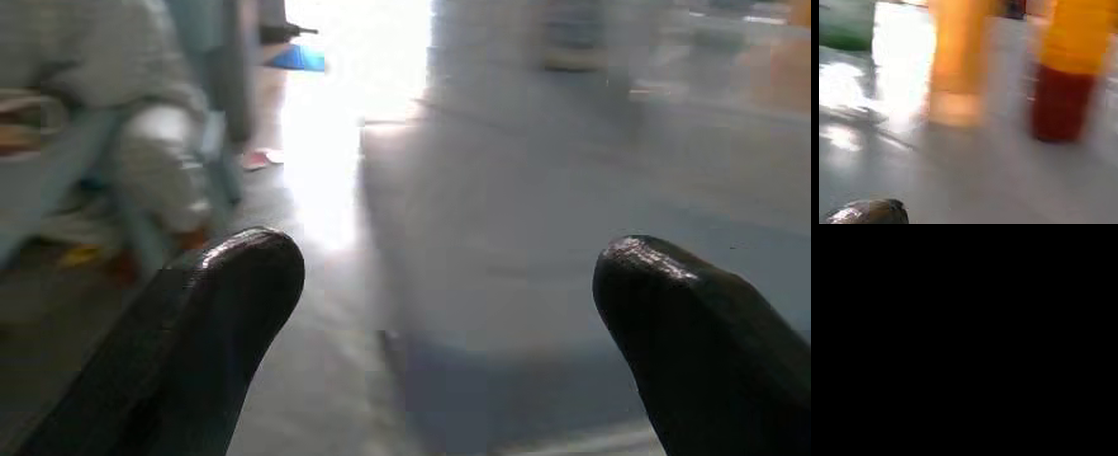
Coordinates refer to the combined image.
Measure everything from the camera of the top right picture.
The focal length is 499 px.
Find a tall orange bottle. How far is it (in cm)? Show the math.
Location: (963, 12)
Opposite edges: (933, 14), (993, 19)
Span in pixels = sqrt((993 - 933)^2 + (19 - 14)^2) = 60 px
Real span ≈ 4.6 cm
Depth = focal length * real span / span in pixels = 499 * 4.6 / 60 = 38.3 cm
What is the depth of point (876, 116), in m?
0.397
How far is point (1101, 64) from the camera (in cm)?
39.9
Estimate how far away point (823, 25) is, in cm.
35.9
